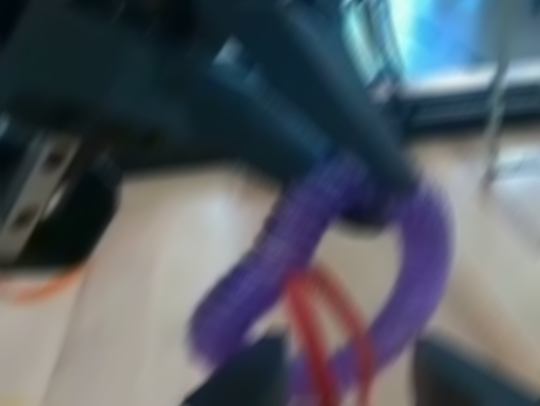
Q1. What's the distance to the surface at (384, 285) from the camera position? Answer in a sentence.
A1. The surface at (384, 285) has a depth from the camera of 33.6 cm.

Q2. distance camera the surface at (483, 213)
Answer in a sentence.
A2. The surface at (483, 213) has a depth from the camera of 39.8 cm.

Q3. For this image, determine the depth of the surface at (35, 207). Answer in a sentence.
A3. The depth of the surface at (35, 207) is 16.1 cm.

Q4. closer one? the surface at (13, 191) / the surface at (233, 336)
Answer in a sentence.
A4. Depth-wise, of the surface at (13, 191) and the surface at (233, 336), the nearer is the surface at (233, 336).

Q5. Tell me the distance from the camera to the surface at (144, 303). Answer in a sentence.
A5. The surface at (144, 303) has a depth from the camera of 34.7 cm.

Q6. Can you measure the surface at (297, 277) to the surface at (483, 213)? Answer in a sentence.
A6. The direct distance between the surface at (297, 277) and the surface at (483, 213) works out to 33.1 cm.

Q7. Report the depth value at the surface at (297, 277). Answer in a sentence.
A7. The camera is separated from the surface at (297, 277) by 9.8 cm.

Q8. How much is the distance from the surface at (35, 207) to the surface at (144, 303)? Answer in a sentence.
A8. Measured in 3D, the distance from the surface at (35, 207) to the surface at (144, 303) is 19.5 cm.

